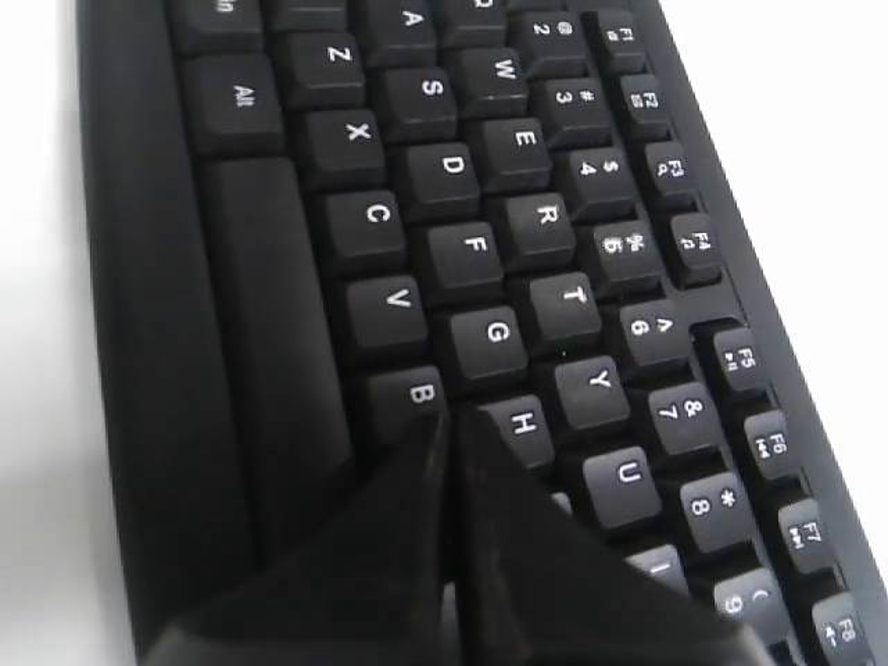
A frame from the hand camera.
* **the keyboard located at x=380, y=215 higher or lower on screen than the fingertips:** higher
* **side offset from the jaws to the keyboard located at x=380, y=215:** left by 1.4 cm
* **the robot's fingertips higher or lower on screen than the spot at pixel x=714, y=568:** higher
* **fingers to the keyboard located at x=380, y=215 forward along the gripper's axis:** 3.7 cm
